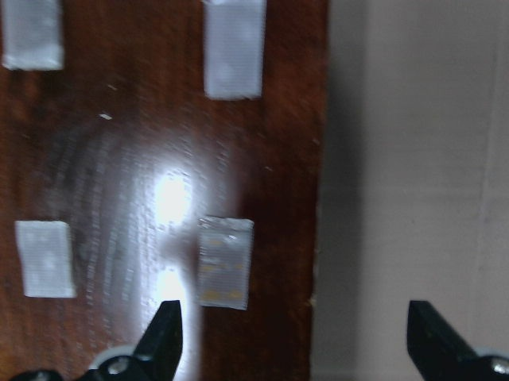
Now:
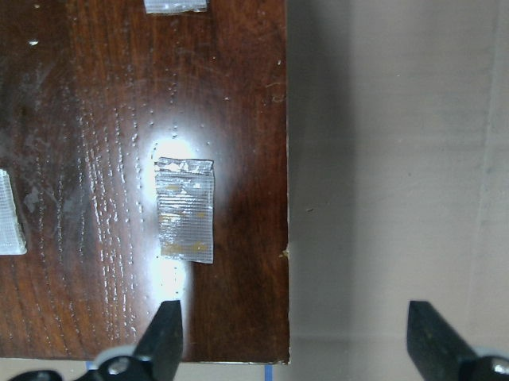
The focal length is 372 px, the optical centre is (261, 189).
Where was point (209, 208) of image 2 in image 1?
[246, 260]
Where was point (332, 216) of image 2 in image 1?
[340, 258]
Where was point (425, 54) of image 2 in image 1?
[428, 115]
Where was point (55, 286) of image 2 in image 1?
[99, 327]
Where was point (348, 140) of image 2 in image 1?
[357, 188]
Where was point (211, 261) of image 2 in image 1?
[244, 308]
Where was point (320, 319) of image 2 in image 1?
[325, 356]
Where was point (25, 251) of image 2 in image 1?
[75, 294]
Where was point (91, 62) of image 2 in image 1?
[151, 132]
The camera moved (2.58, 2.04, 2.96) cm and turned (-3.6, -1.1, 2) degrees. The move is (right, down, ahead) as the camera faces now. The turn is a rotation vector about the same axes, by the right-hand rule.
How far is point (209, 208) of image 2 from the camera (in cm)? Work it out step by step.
In image 1: (246, 260)
Lens distortion: small
Without the rotation = (246, 260) rotated by (3.6, 1.1, -2) degrees = (255, 236)
Parallax in x = 255 - 209 = 46 px
Pixels from centre = 255 - 261 = -6 px
Depth = (focal length × move right - pixels from centre × move ahead) / parallax = (372 × 2.58 - (-6) × 2.96) / 46 = (959.76 - (-17.76)) / 46 = 977.52 / 46 = 21.3 cm
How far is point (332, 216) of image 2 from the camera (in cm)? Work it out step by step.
In image 1: (340, 258)
Lens distortion: small
Without the rotation = (340, 258) rotated by (3.6, 1.1, -2) degrees = (349, 231)
Parallax in x = 349 - 332 = 17 px
Pixels from centre = 349 - 261 = 88 px
Depth = (focal length × move right - pixels from centre × move ahead) / parallax = (372 × 2.58 - 88 × 2.96) / 17 = (959.76 - 260.48) / 17 = 699.28 / 17 = 41.1 cm
